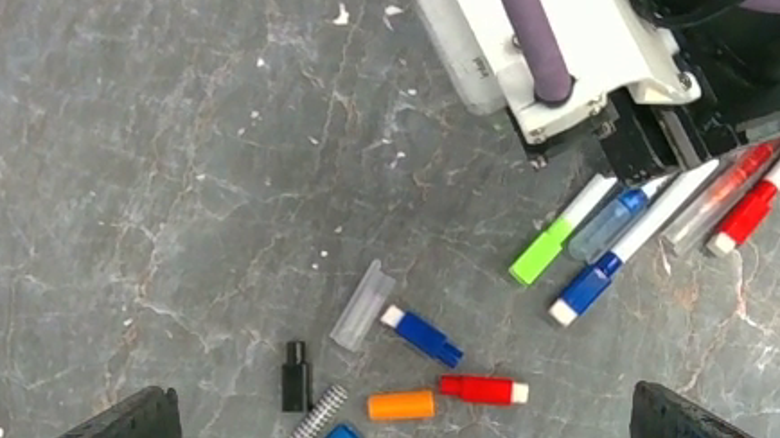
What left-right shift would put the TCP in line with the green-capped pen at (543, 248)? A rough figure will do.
6 centimetres right
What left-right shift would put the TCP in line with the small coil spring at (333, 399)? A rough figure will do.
3 centimetres left
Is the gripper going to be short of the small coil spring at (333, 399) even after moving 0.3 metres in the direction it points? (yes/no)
no
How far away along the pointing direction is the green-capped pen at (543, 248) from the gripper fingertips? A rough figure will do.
approx. 17 centimetres
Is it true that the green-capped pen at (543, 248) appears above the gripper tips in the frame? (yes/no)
yes
